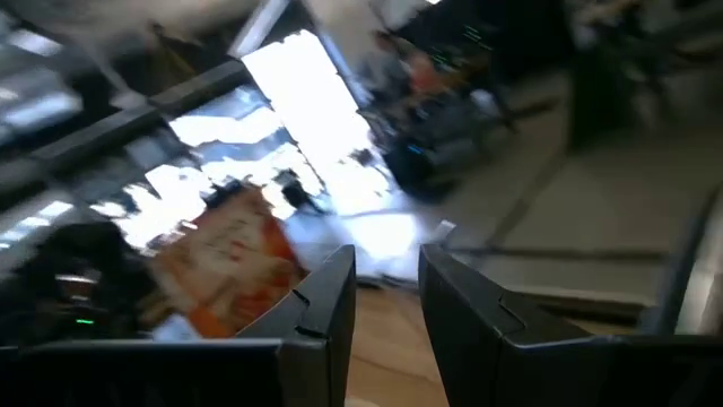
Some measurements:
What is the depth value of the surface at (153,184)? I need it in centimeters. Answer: The camera is 394.8 centimeters from the surface at (153,184).
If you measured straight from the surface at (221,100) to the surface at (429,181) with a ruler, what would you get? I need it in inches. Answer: I'd say 100.0 inches.
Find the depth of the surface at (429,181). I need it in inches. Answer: Maybe 160.4 inches.
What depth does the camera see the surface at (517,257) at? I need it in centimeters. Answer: Roughly 203.1 centimeters.
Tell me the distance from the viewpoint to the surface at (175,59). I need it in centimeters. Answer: 396.1 centimeters.
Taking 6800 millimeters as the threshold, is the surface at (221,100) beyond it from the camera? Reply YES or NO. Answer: NO
